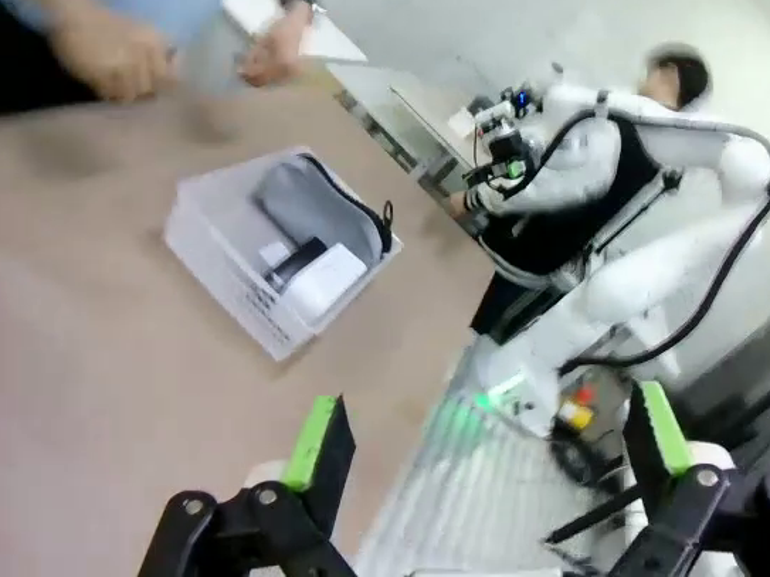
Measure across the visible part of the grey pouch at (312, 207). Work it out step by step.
Real size: about 20.0 cm
Opposite edges: (264, 178), (389, 252)
Apparent size = sqrt((389 - 264)^2 + (252 - 178)^2) = 145 px
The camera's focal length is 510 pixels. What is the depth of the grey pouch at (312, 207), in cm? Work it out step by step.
Distance from the camera = focal length * real size / apparent size = 510 * 20.0 / 145 = 70.3 cm
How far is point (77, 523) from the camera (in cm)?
26.2
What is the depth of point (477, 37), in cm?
321.5
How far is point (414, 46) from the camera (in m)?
3.312
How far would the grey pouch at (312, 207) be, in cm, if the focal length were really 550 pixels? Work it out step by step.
Distance from the camera = focal length * real size / apparent size = 550 * 20.0 / 145 = 75.9 cm
